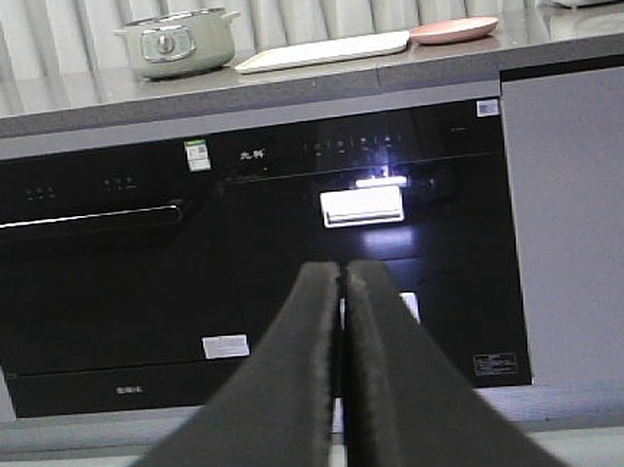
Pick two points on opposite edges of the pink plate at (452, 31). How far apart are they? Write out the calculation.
Physical size: about 18.1 cm
Edges: (410, 37), (497, 25)
Apparent size = sqrt((497 - 410)^2 + (37 - 25)^2) = 88 px
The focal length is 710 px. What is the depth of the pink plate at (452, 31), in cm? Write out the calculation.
Distance from the camera = focal length * physical size / apparent size = 710 * 18.1 / 88 = 146.0 cm
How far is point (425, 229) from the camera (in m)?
1.43
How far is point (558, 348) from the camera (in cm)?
147.0
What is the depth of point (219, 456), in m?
0.07
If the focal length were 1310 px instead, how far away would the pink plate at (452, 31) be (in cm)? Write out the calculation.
Distance from the camera = focal length * physical size / apparent size = 1310 * 18.1 / 88 = 269.4 cm
